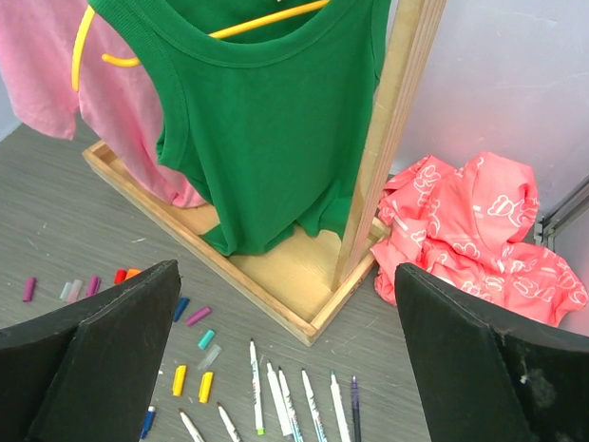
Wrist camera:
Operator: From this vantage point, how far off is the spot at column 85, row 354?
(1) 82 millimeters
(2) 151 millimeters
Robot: 1
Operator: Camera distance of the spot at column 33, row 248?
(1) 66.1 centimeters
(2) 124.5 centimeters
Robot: 1
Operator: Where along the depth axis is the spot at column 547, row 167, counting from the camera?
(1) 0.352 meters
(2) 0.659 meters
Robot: 2
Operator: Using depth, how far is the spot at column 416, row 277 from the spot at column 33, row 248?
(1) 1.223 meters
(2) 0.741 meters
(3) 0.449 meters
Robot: 2
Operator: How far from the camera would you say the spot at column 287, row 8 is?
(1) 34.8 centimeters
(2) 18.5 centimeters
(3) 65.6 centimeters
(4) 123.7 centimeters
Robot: 1
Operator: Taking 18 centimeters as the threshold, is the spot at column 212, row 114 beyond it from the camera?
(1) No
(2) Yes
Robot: 2
